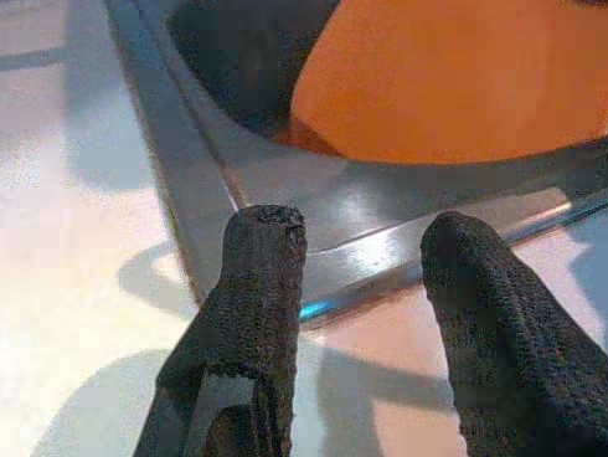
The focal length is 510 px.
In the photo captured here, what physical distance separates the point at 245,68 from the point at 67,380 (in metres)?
0.369

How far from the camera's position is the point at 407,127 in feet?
1.040

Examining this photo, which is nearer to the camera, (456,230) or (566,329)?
(566,329)

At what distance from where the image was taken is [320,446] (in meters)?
0.118

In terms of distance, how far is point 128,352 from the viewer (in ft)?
0.469

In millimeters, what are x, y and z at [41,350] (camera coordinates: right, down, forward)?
(-74, 35, 146)

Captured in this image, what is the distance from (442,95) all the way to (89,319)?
0.232 metres

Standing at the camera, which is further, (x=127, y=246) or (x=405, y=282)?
(x=127, y=246)

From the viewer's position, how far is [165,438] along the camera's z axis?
0.193 feet

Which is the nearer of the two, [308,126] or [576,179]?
[576,179]

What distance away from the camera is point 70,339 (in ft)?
0.486

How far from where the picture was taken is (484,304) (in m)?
0.074

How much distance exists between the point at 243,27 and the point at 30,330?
14.33 inches

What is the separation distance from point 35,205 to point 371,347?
14.6cm

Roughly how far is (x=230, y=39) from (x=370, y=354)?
0.373 m

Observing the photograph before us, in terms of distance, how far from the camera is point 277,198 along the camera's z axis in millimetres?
186

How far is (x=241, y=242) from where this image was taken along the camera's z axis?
0.089 metres

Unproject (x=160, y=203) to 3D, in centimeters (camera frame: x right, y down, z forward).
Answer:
(-5.4, -1.0, 19.3)

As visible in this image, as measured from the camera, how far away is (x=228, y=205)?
0.185 m

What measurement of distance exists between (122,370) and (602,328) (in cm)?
13.2

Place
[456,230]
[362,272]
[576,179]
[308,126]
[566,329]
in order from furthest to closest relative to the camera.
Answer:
1. [308,126]
2. [576,179]
3. [362,272]
4. [456,230]
5. [566,329]

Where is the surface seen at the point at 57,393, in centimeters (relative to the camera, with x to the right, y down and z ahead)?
(-6.4, 4.3, 13.5)

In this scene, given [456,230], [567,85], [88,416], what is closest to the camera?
[456,230]
